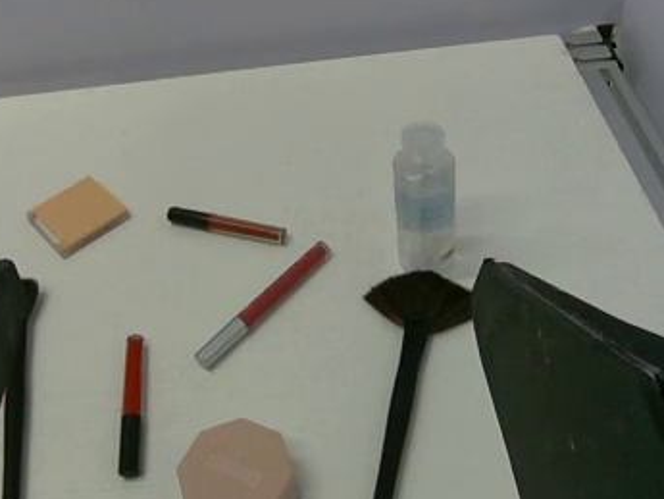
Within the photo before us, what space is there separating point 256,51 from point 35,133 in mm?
250

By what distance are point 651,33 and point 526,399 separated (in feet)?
2.253

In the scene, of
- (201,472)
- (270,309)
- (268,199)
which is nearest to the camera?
(201,472)

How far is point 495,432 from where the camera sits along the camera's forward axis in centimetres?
47.1

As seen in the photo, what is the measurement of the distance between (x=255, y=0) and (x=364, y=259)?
0.336m

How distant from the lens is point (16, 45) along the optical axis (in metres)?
0.784

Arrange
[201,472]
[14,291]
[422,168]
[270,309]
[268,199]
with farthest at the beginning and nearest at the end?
[268,199], [270,309], [422,168], [201,472], [14,291]

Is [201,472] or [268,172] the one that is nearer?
[201,472]

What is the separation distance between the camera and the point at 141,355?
0.521 metres

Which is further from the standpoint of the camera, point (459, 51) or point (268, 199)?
point (459, 51)

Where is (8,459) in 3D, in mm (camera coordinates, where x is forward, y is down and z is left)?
(468, 131, 202)

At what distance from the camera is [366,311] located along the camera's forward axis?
0.541 metres

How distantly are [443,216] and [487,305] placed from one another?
1.246ft

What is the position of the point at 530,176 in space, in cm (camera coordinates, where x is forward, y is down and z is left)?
(62.3, -6.0, -15.6)

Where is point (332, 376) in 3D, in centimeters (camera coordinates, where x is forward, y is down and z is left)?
(50.6, 8.1, 0.2)

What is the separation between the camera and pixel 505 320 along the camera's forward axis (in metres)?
0.136

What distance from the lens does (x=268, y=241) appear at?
595 mm

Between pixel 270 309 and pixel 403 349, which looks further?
pixel 270 309

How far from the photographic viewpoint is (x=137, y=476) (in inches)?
18.29

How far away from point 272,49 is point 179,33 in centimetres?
10.1

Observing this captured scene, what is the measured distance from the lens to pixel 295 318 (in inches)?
21.32

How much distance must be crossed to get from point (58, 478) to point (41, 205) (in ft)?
0.856

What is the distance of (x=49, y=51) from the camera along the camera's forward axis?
790 mm
